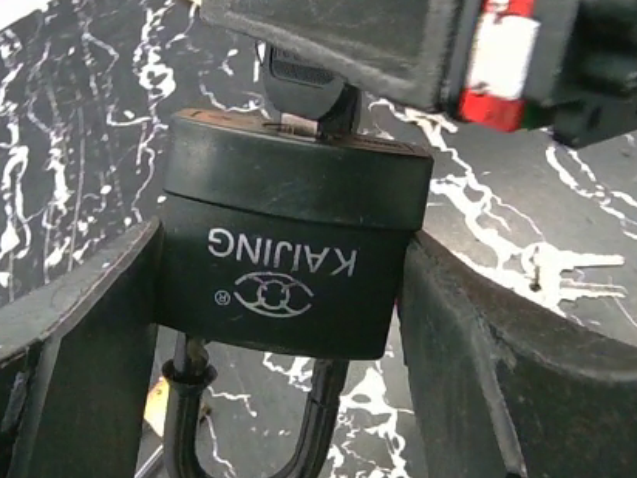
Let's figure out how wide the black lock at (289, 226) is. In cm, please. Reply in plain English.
In reality, the black lock at (289, 226) is 5 centimetres wide.

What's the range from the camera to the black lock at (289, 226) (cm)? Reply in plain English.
The black lock at (289, 226) lies at roughly 12 centimetres from the camera.

